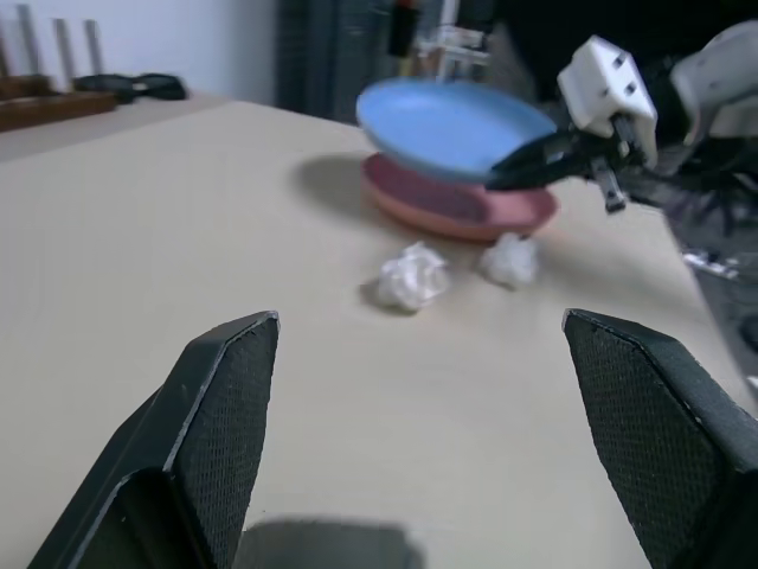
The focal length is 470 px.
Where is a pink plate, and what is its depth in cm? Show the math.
Pixel: (475, 218)
Opposite edges: (367, 185), (545, 223)
Span in the image = √((545 − 367)² + (223 − 185)²) = 182 px
Real span ≈ 15.6 cm
Depth = focal length × real span / span in the image = 470 × 15.6 / 182 = 40.3 cm
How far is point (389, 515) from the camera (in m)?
0.177
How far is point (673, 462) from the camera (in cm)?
6.6
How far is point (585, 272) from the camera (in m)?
0.376
